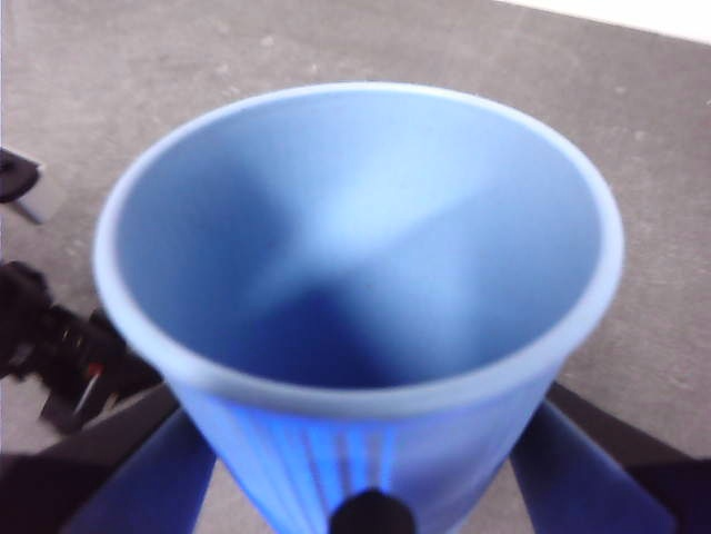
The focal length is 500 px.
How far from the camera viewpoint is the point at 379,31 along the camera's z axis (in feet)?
1.95

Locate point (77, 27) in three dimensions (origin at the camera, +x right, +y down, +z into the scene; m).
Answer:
(-0.351, -0.291, 0.612)

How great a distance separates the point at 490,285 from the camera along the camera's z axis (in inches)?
4.33

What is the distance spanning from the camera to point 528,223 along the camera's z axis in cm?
9.5

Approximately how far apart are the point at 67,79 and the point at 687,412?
65.5 centimetres

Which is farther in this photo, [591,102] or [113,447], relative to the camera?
[591,102]

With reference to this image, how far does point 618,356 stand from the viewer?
356 mm

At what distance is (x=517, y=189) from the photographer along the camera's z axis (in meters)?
0.10

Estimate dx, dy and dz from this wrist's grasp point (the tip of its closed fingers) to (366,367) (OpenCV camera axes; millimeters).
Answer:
(1, 4, 11)

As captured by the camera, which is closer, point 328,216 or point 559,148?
point 559,148

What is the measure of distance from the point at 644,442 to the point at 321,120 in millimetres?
87

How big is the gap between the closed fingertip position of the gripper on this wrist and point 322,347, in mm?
13

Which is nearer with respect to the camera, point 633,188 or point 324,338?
point 324,338

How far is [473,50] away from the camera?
1.867 ft

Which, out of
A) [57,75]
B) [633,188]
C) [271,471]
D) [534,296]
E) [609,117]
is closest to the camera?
[271,471]

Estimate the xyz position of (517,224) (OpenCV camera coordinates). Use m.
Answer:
(0.030, -0.008, 0.098)

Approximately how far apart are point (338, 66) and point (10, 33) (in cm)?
41.2

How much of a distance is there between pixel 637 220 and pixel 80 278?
460mm

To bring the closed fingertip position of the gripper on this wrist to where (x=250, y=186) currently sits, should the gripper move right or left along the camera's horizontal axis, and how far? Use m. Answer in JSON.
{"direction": "left", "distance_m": 0.024}

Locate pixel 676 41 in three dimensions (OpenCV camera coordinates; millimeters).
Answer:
(355, -255, 571)

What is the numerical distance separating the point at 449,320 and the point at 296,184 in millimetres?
50

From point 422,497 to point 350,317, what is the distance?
65 mm

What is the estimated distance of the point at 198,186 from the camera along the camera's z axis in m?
0.10

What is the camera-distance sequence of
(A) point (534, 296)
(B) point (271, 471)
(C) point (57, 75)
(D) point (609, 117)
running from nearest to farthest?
(B) point (271, 471) → (A) point (534, 296) → (D) point (609, 117) → (C) point (57, 75)

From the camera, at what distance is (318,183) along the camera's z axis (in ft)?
0.38

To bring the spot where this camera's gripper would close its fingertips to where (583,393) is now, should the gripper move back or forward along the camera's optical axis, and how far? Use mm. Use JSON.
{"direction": "forward", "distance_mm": 208}

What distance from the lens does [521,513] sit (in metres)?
0.30
